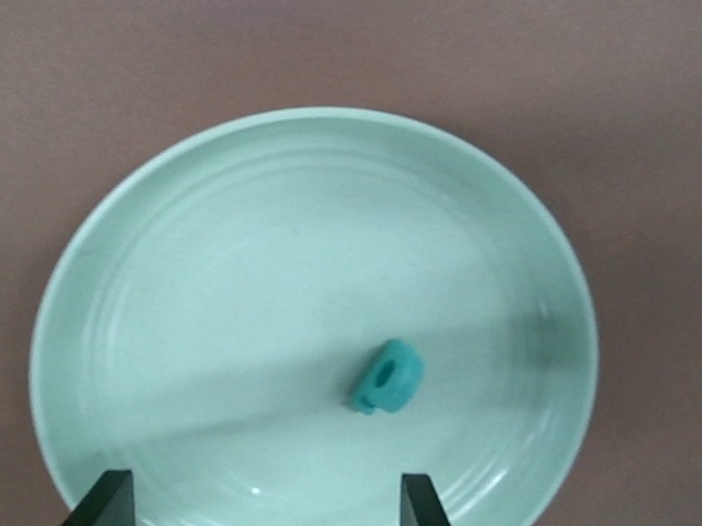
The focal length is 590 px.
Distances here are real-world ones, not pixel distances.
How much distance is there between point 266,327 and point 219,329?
0.018 metres

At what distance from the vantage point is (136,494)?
219 mm

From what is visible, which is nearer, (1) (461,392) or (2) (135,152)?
(2) (135,152)

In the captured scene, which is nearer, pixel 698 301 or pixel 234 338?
pixel 234 338

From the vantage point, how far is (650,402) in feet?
0.842

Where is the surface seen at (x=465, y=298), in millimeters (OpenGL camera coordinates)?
(43, -14, -228)

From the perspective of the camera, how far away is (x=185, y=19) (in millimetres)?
195

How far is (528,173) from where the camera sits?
0.736 feet

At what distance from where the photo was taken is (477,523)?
0.784 feet

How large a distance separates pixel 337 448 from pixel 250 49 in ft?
0.506

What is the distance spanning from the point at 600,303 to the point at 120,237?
18.4 cm

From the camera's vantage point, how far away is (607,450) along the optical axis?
0.851ft

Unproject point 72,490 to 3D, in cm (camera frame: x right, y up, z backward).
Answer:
(-9.9, -8.1, -20.1)

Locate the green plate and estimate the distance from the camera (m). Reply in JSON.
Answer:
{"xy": [199, 295], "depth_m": 0.212}

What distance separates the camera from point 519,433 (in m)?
0.236

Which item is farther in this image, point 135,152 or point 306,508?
point 306,508

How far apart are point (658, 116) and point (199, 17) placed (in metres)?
0.169

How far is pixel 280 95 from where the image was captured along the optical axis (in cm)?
20.5
